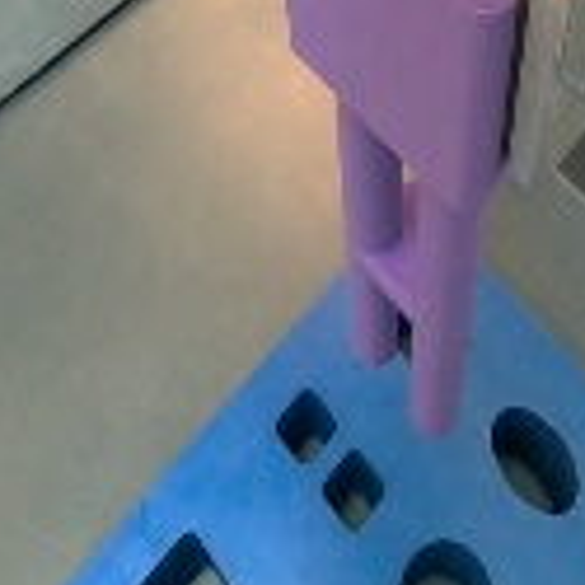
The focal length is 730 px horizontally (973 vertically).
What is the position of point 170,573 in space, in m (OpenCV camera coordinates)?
(-0.055, 0.097, 0.365)

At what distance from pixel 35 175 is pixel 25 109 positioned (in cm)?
4.5

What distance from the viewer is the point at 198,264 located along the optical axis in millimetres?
465

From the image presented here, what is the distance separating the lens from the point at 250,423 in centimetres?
36.7

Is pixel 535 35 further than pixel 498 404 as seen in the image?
No

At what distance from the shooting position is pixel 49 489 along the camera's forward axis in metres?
0.422

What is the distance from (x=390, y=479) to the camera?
13.81 inches

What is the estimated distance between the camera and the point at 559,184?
462 mm

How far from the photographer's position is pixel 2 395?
44.4 centimetres

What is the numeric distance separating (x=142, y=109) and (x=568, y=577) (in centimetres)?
35.1

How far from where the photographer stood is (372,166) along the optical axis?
0.568ft

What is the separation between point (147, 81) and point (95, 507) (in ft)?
0.737

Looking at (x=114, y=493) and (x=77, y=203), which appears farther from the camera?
(x=77, y=203)

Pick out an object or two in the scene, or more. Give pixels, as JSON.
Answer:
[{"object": "peg", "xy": [404, 241]}]

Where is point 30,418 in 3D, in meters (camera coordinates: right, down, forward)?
(-0.144, 0.051, 0.437)

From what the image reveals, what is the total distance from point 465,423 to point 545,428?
4.1 centimetres

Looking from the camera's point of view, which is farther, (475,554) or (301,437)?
(301,437)

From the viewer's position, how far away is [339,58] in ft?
0.472
